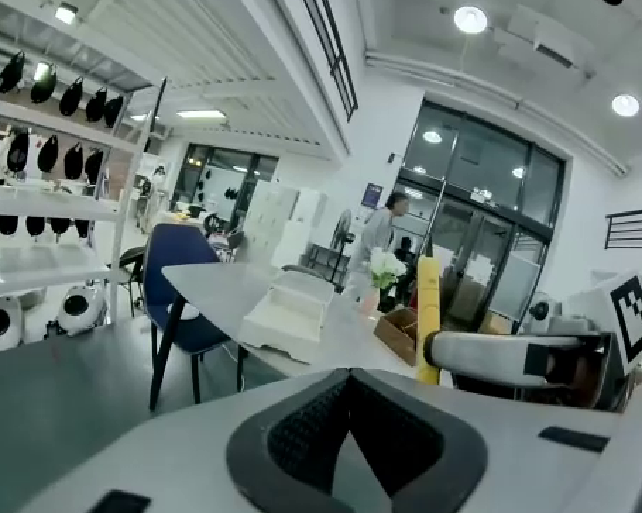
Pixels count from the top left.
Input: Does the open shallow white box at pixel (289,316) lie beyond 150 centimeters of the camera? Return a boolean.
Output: False
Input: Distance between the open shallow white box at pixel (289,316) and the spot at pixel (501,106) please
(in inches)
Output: Roughly 209.6 inches.
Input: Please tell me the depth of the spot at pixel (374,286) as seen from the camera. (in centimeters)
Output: Roughly 89.0 centimeters.
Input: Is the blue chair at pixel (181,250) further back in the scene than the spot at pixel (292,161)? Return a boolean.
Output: False
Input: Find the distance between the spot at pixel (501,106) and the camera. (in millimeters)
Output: Roughly 2849 millimeters.
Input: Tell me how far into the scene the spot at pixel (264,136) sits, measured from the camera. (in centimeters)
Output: Roughly 444.8 centimeters.
